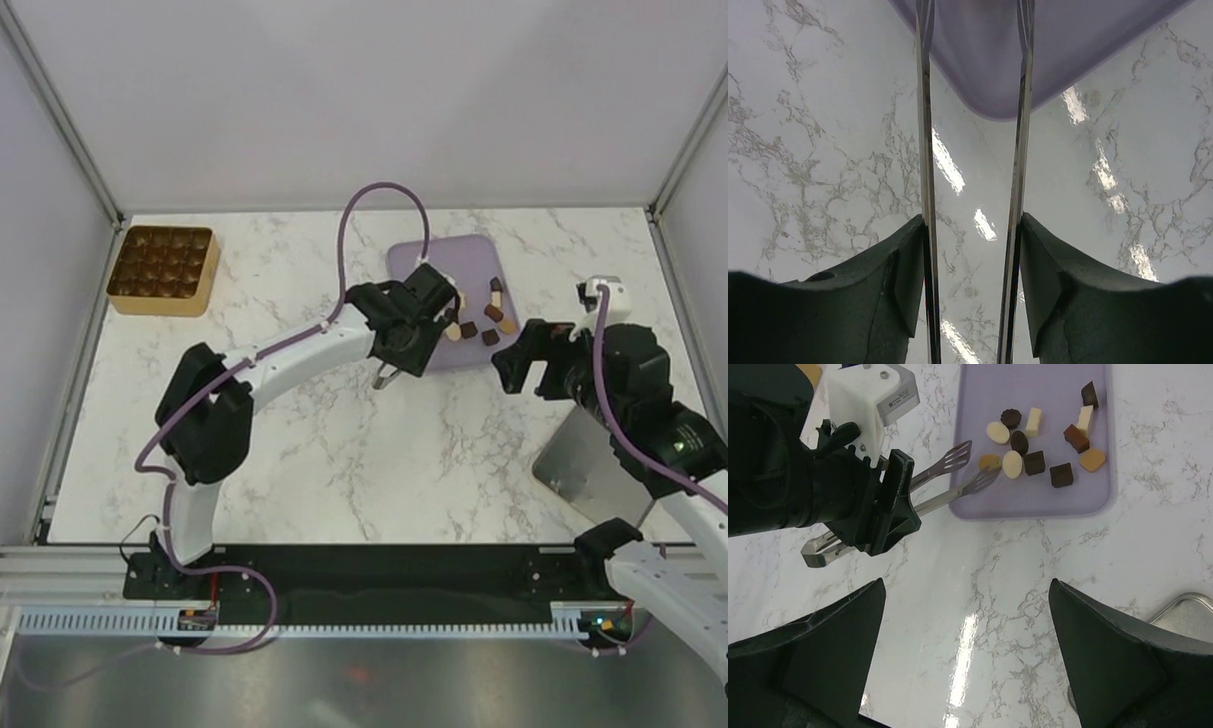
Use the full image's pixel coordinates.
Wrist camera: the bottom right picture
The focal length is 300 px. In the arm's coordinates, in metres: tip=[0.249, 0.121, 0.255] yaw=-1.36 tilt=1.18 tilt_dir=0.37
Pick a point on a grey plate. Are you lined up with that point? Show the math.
Grey plate: pixel (1192, 626)
Spot straight below the gripper: (1034, 615)
Error right in the picture ≈ 0.164 m
Error up in the picture ≈ -0.016 m
Picture right, in the arm's axes = (cos(yaw), sin(yaw)) = (cos(-1.36), sin(-1.36)) = (0.209, -0.978)
Picture up, in the arm's axes = (-sin(yaw), cos(yaw)) = (0.978, 0.209)
Move = error right × picture right + error up × picture up = 0.164 × (0.209, -0.978) + (-0.016) × (0.978, 0.209) = (0.019, -0.164) m
Goal = tip + move = (0.249, 0.121) + (0.019, -0.164) = (0.268, -0.043) m
Distance to move = √(0.019² + (-0.164)²) = 0.165 m
Lined up (within 0.02 m)? 0.165 ≥ 0.02, so no
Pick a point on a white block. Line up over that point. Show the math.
White block: pixel (1033, 422)
Spot straight below the gripper: (1034, 615)
Error right in the picture ≈ 0.020 m
Error up in the picture ≈ 0.257 m
Picture right, in the arm's axes = (cos(yaw), sin(yaw)) = (cos(-1.36), sin(-1.36)) = (0.209, -0.978)
Picture up, in the arm's axes = (-sin(yaw), cos(yaw)) = (0.978, 0.209)
Move = error right × picture right + error up × picture up = 0.020 × (0.209, -0.978) + 0.257 × (0.978, 0.209) = (0.256, 0.034) m
Goal = tip + move = (0.249, 0.121) + (0.256, 0.034) = (0.505, 0.155) m
Distance to move = √(0.256² + 0.034²) = 0.258 m
Lined up before the move (within 0.02 m)? 0.258 ≥ 0.02, so no
